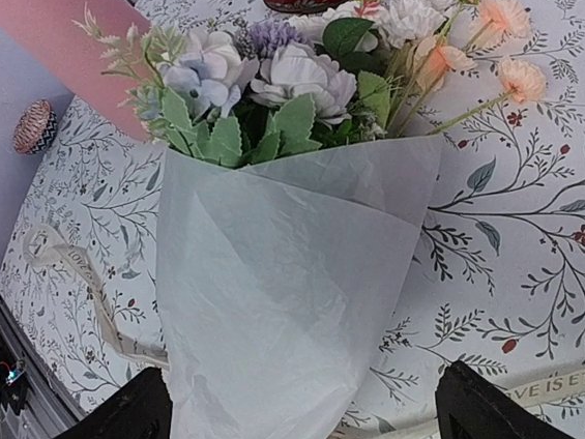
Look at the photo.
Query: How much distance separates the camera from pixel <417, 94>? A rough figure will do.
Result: 254 millimetres or so.
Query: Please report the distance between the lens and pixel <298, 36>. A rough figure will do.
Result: I'd say 194 millimetres.
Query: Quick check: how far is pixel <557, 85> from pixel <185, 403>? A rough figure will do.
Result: Looks like 391 millimetres.
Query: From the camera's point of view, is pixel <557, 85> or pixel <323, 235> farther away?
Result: pixel <557, 85>
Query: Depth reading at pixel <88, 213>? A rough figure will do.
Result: It's 423 millimetres away.
